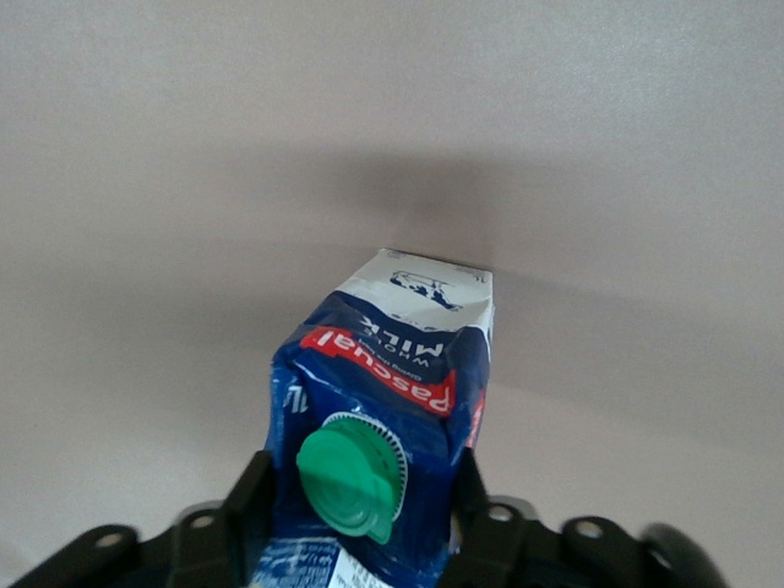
- In this image, is the green cap narrower than 0.7 in? Return a boolean.
= False
